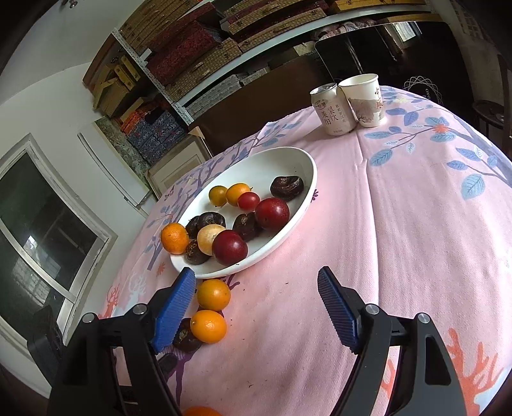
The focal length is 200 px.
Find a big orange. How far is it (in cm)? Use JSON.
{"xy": [174, 237], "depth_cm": 25.8}
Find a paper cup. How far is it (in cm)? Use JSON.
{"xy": [364, 100], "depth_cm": 23.5}
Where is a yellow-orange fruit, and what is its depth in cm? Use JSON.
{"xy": [213, 294], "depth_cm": 18.9}
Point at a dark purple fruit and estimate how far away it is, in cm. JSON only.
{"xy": [186, 339], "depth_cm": 17.4}
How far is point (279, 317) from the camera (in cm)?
16.4
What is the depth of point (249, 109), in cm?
101.6
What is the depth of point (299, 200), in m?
0.244
